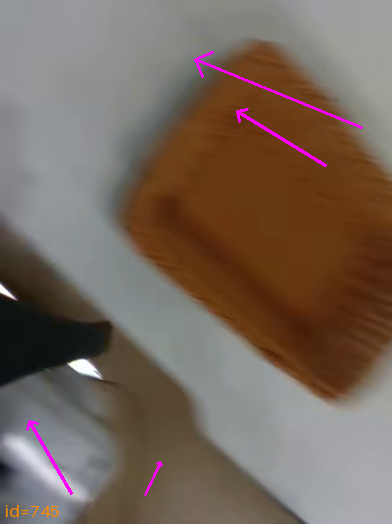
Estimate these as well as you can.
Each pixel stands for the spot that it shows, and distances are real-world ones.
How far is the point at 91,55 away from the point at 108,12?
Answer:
0.042 m or so.
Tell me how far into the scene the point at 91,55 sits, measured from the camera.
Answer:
0.482 m or so.
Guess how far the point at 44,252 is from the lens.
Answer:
It's 0.509 m away.
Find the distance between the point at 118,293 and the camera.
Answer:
Depth: 0.542 m.
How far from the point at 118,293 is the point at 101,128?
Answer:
roughly 0.171 m
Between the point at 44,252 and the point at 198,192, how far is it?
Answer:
Somewhere around 0.169 m.
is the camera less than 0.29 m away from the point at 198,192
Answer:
No.
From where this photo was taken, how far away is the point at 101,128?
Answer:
Estimated at 0.501 m.
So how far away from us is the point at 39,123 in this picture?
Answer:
I'd estimate 0.481 m.
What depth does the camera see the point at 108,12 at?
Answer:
The point at 108,12 sits about 0.478 m away.
